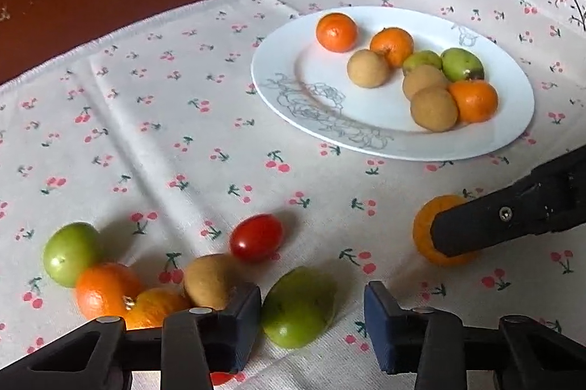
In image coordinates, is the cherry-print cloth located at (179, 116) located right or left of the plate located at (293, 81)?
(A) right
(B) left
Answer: (B)
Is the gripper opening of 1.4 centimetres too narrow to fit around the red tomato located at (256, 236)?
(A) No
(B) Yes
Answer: (B)
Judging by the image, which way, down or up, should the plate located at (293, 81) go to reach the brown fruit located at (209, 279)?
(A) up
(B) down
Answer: (B)
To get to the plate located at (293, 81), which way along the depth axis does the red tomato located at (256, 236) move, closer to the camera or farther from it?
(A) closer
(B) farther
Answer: (B)
